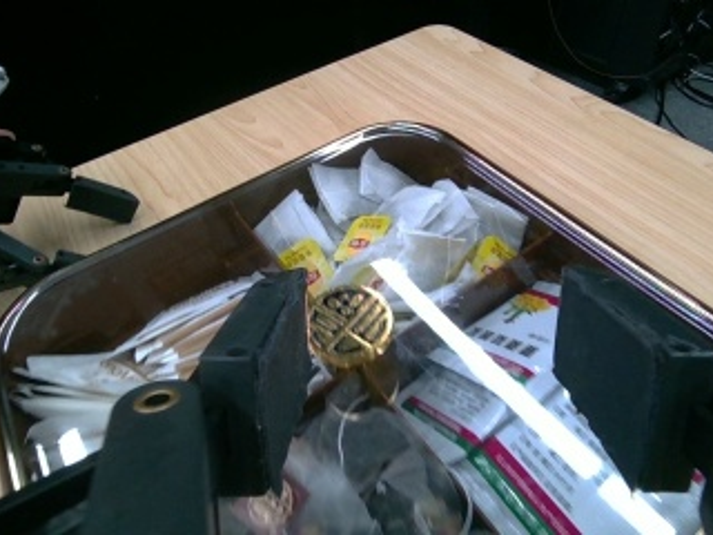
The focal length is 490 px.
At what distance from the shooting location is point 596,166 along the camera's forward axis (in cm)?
34.5

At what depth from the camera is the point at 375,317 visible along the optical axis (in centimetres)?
17.8

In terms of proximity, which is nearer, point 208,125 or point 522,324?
point 522,324

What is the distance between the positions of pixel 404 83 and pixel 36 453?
0.387 m

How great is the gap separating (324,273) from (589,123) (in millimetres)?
267

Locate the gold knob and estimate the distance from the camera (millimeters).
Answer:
[350,326], 176 millimeters

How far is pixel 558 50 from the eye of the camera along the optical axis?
1539mm

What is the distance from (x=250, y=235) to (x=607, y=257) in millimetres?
180

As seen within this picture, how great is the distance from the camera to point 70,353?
25.2cm

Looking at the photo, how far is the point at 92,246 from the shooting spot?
345mm

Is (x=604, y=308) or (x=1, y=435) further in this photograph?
(x=1, y=435)

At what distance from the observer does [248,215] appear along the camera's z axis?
27.7 cm

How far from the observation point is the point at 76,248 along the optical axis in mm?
345

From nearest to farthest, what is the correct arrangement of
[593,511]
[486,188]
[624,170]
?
[593,511] < [486,188] < [624,170]

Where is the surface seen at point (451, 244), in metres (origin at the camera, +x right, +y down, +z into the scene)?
(0.047, -0.012, 0.238)

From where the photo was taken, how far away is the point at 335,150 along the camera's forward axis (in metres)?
0.288

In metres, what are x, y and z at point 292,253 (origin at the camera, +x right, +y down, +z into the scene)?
(-0.034, -0.008, 0.264)

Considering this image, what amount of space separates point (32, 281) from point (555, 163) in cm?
34.5
